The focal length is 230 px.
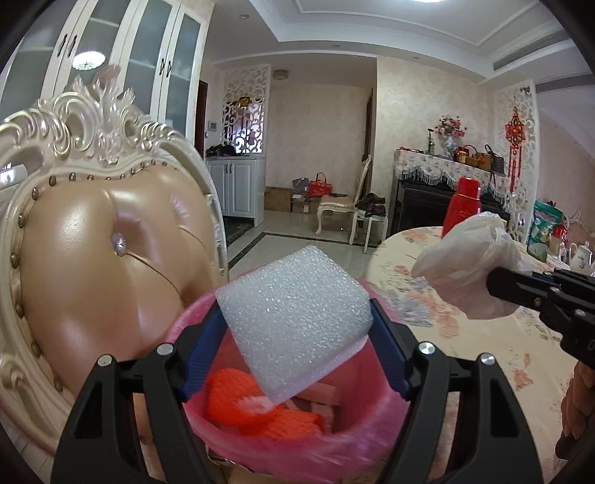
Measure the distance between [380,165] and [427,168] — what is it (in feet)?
1.938

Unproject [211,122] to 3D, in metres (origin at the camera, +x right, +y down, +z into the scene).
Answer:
(-1.250, -1.799, 2.863)

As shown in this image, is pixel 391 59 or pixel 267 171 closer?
pixel 391 59

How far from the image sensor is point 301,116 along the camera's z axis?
368.9 cm

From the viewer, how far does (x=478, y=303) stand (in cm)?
11.1

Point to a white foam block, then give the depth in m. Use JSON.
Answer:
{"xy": [294, 312], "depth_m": 0.098}

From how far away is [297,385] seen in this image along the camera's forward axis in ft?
0.270

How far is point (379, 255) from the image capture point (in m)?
0.534

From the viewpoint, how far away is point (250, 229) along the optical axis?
3.092 metres

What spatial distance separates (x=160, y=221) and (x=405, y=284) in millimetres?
423

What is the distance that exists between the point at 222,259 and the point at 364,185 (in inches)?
114.48

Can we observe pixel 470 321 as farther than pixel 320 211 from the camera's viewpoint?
No

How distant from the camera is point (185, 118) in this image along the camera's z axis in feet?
4.430

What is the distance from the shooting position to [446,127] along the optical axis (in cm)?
202.0

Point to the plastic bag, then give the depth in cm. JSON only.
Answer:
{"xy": [468, 256], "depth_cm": 10.9}

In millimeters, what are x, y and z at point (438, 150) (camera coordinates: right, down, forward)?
(1728, -1159, 2251)

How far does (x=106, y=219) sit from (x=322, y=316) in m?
0.210

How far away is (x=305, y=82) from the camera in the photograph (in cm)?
334.4

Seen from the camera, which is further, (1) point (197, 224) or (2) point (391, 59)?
(2) point (391, 59)

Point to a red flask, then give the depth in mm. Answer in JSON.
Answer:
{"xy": [463, 206], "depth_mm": 603}

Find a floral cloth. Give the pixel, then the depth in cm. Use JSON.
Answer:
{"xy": [484, 334], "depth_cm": 25.1}

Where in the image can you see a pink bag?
(356, 442)
